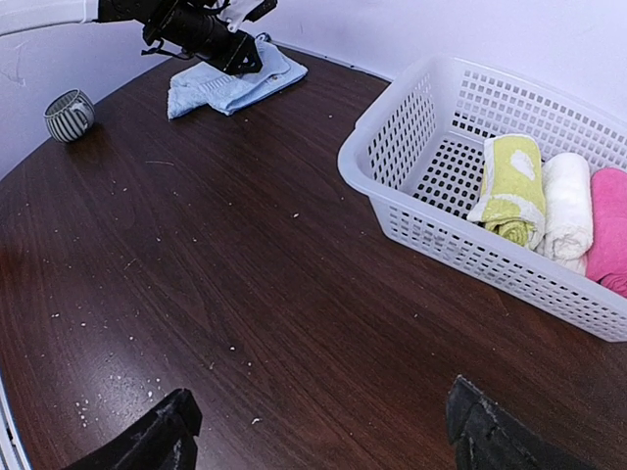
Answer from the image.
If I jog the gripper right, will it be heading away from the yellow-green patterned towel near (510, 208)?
Nope.

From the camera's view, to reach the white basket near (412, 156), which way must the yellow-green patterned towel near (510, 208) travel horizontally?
Left.

